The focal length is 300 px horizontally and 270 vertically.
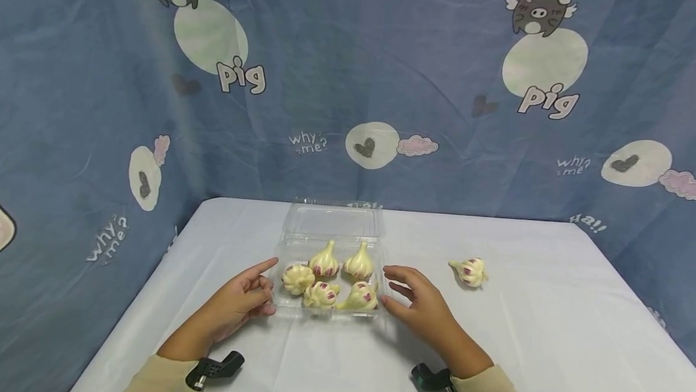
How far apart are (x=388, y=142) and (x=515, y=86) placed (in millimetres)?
275

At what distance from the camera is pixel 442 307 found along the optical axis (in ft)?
1.512

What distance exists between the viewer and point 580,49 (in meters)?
0.493

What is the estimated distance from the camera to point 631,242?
70.8 centimetres

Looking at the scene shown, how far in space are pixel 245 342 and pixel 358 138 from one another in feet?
1.573

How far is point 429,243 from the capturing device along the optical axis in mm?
702

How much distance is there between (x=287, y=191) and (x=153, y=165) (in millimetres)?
293

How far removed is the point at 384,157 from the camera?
2.267 ft

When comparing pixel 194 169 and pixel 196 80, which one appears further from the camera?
pixel 194 169

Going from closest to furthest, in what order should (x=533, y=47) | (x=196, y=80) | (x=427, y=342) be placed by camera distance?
(x=427, y=342) < (x=533, y=47) < (x=196, y=80)

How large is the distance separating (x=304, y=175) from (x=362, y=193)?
6.12 inches

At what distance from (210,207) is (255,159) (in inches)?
7.08

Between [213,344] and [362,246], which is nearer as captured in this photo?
[213,344]

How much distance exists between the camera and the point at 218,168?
738 millimetres

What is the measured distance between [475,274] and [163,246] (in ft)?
2.099

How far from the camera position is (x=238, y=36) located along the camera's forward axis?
1.738 ft

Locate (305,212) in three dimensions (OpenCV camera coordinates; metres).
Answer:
(-0.107, 0.046, 0.763)

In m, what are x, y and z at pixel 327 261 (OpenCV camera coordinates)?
(-0.040, 0.142, 0.589)

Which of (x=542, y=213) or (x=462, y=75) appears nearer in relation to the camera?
(x=462, y=75)

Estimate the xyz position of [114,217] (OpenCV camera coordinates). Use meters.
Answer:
(-0.339, 0.035, 0.440)

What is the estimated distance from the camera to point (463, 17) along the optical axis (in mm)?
496

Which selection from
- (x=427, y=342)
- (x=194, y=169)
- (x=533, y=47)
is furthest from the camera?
(x=194, y=169)

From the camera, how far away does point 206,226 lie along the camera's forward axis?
0.710 metres
